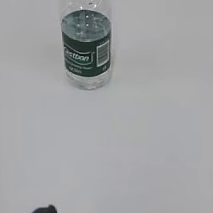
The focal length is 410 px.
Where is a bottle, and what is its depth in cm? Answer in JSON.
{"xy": [85, 27], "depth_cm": 44.3}
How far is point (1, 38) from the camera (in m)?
0.570
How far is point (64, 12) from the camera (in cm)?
44.4
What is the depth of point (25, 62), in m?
0.542
